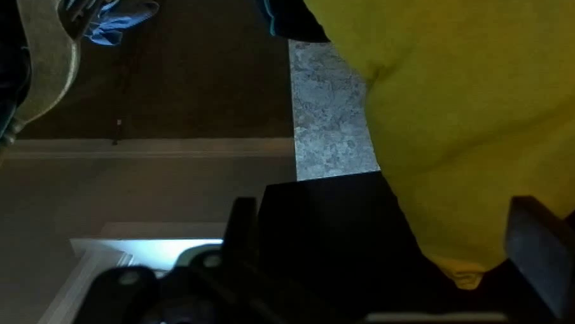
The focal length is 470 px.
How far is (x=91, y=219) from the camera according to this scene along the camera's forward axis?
41.82 inches

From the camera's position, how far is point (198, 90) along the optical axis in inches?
54.93

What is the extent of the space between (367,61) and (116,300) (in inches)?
14.65

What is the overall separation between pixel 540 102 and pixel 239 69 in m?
1.056

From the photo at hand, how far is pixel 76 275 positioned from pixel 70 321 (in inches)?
4.20

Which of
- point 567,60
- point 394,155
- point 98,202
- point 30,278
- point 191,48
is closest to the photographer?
point 567,60

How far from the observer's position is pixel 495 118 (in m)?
0.395

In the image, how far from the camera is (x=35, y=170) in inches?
49.84

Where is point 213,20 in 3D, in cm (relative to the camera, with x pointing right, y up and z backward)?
(-20.4, 39.2, -128.3)

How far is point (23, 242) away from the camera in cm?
103.3

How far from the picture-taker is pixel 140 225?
39.36 inches

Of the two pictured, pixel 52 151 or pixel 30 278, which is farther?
pixel 52 151

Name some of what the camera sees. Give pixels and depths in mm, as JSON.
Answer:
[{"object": "yellow pillow", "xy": [491, 81], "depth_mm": 386}, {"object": "wooden armchair", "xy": [43, 11], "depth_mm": 591}]

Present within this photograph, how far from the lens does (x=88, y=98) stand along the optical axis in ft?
4.745

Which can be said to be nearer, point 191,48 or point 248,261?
point 248,261

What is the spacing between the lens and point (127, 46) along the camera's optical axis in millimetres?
1349

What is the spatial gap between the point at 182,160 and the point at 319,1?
87.1 centimetres

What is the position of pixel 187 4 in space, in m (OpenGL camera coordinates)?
(-0.270, 0.430, -1.267)
